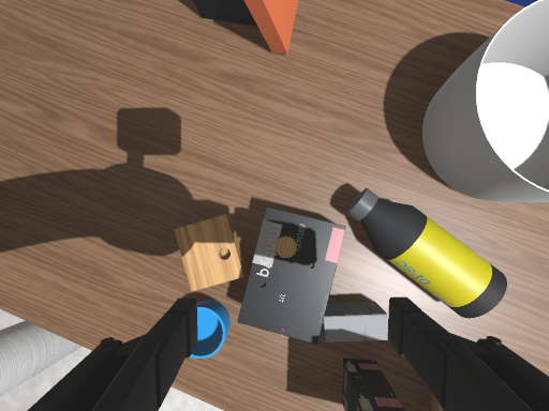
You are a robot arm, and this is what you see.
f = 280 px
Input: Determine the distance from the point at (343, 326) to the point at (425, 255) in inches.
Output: 3.7
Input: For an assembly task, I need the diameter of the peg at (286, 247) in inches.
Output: 0.7
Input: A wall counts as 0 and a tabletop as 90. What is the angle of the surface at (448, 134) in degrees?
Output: 2
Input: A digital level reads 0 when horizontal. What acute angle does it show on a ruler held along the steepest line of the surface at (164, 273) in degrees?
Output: 0
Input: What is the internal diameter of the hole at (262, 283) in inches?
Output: 0.3
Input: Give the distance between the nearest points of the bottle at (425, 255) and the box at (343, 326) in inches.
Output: 1.5
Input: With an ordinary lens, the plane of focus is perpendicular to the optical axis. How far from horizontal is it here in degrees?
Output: 4
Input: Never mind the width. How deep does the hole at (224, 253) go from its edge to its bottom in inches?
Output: 0.4
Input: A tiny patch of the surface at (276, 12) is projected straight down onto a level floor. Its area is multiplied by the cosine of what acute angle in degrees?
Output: 75
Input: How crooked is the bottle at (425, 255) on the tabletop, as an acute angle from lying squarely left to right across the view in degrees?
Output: 38
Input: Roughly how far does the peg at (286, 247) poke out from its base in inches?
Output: 0.3
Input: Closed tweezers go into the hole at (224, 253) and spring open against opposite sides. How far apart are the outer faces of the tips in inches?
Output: 0.5
